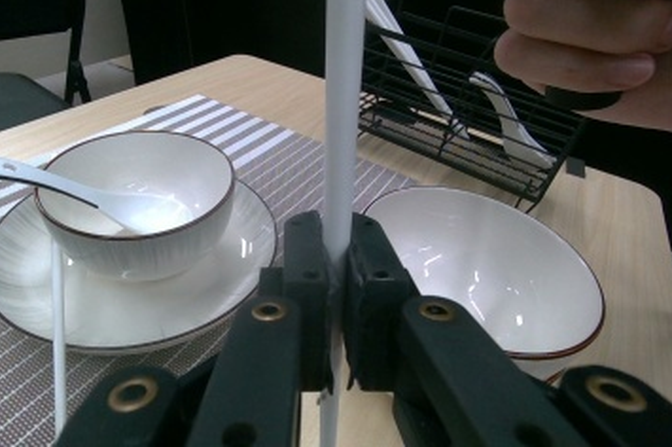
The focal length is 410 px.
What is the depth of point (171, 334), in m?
0.236
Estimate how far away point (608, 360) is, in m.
0.273
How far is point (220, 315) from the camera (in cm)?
22.6
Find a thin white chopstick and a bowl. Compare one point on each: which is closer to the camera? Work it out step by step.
Thin white chopstick: pixel (59, 368), depth ~ 18.7 cm
Bowl: pixel (483, 256), depth ~ 23.8 cm
Compare the depths: 18.7 < 23.8
Closer to the camera: thin white chopstick
